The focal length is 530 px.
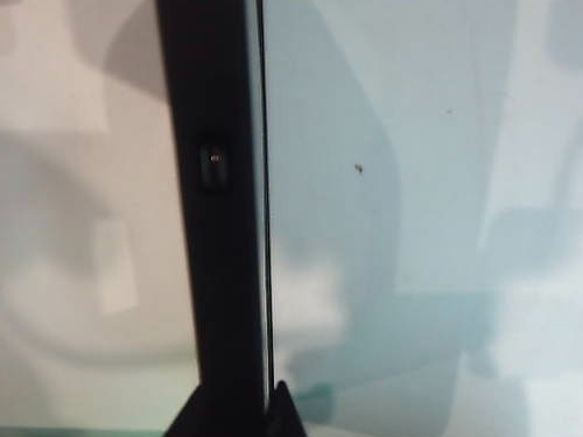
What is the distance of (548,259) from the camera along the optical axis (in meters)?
0.16

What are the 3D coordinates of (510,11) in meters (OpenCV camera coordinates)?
(0.053, -0.050, 0.126)

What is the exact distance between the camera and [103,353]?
0.18 meters

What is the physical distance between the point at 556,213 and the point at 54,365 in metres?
0.17

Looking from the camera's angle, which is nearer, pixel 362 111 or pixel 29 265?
pixel 362 111

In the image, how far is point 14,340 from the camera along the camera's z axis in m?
0.18

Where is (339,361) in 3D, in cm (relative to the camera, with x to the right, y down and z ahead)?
(1.6, 4.8, 17.9)

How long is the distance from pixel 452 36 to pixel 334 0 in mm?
31

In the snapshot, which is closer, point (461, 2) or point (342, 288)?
point (461, 2)

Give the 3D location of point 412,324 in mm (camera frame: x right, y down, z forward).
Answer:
(38, 34, 170)

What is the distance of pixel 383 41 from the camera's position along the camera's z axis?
131mm

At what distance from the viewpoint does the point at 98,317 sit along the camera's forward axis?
17.5cm

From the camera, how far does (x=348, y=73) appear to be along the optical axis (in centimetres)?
13.5

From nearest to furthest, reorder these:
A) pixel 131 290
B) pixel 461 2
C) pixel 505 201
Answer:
pixel 461 2 → pixel 505 201 → pixel 131 290

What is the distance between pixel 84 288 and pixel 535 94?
14.3 centimetres

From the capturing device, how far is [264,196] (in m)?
0.15

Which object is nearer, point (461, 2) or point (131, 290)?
point (461, 2)

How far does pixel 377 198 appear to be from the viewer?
15.1 centimetres

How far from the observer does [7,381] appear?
0.19 m

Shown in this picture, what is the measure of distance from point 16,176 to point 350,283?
10.3 cm

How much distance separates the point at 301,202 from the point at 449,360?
7.5 centimetres

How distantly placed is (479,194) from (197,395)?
0.10m

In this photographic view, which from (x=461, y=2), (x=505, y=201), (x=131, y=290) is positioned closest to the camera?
(x=461, y=2)
